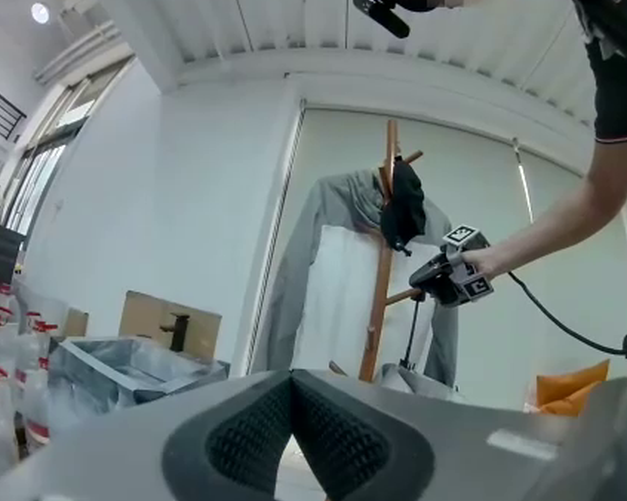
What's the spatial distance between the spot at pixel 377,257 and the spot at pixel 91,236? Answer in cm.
175.8
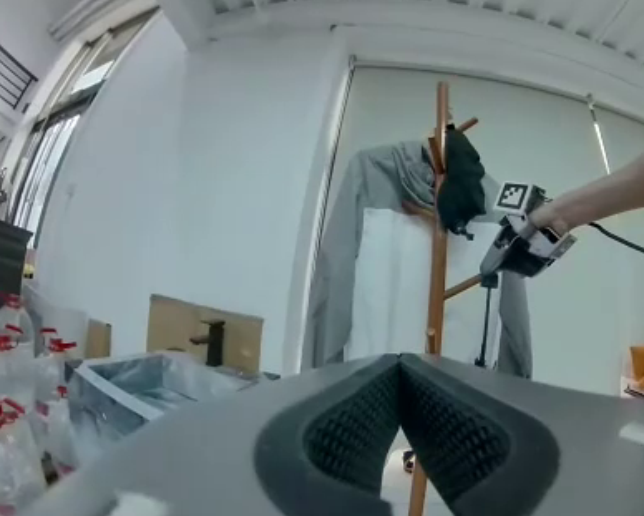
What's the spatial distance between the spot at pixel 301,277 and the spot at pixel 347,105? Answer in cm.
103.8
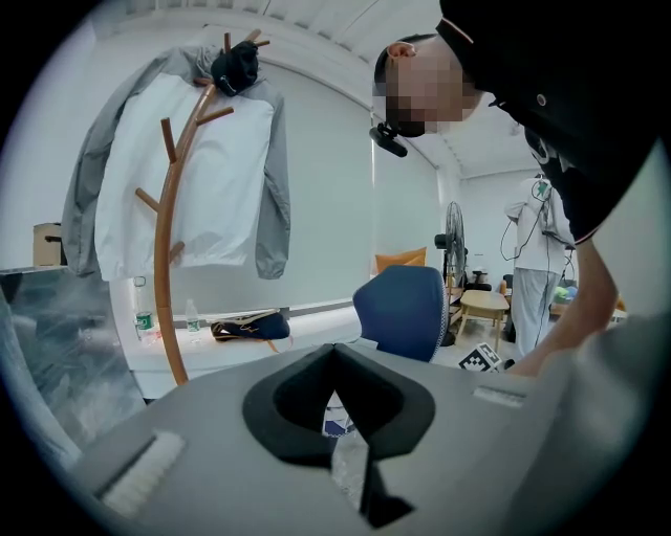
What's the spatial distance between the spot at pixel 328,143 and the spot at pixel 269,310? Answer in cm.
134.2
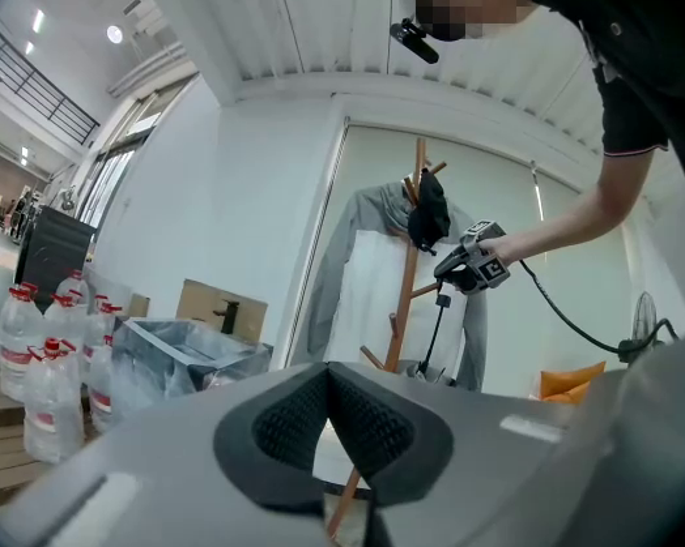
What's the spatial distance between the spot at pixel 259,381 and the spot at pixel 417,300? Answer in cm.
55.6
